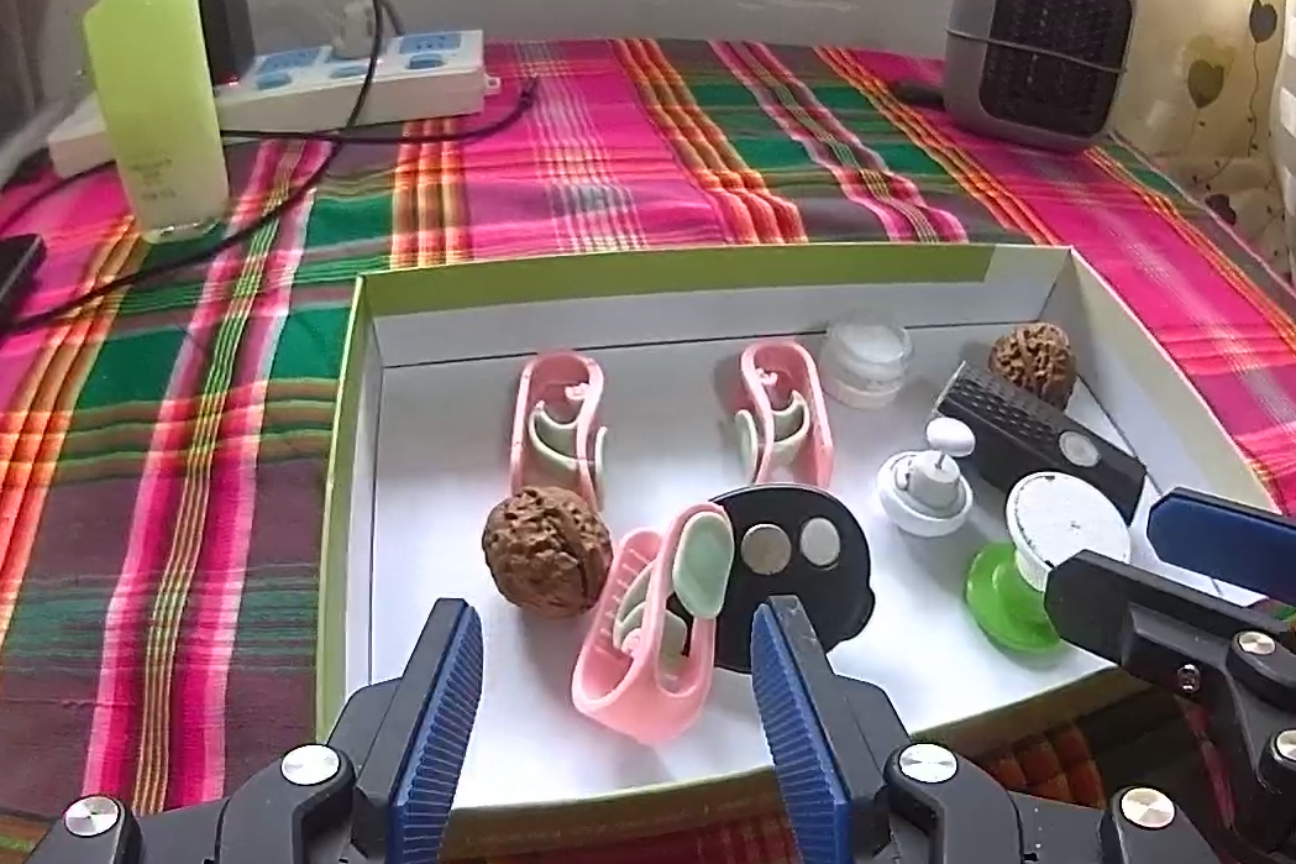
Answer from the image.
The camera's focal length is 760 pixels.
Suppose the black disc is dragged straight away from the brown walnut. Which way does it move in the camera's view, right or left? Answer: Right.
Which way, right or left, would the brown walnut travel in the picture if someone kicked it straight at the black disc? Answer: Right.
